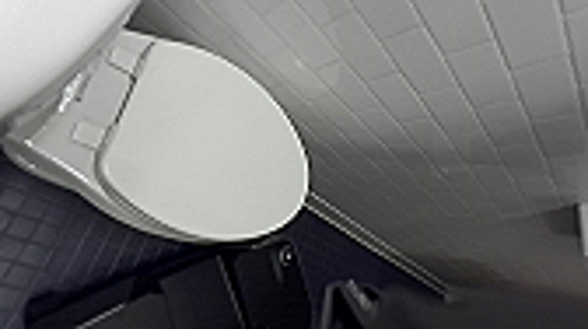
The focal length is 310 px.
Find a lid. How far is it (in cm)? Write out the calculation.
Location: (204, 162)
Endpoints: (127, 108), (302, 195)
Size in the image = sqrt((302 - 127)^2 + (195 - 108)^2) = 195 px
Physical size: about 40.5 cm
Depth = focal length * physical size / size in the image = 310 * 40.5 / 195 = 64.4 cm
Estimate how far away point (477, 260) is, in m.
1.497
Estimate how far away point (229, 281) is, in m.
0.861
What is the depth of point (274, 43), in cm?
61.9
